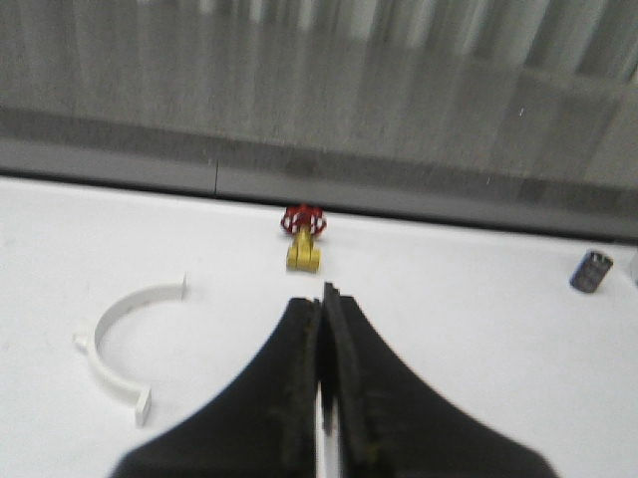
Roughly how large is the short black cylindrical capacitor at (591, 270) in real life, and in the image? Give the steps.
True span ~ 4.9 cm
Edge pixels: (579, 290), (602, 253)
Span in pixels = sqrt((602 - 579)**2 + (290 - 253)**2) = 44 px
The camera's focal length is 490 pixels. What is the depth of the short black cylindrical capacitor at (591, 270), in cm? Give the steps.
Distance from the camera = focal length * true span / span in pixels = 490 * 4.9 / 44 = 54.6 cm
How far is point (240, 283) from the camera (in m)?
0.496
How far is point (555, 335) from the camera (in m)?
0.506
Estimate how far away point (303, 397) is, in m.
0.076
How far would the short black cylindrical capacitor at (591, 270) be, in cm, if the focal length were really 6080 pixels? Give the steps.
Distance from the camera = focal length * true span / span in pixels = 6080 * 4.9 / 44 = 677.1 cm
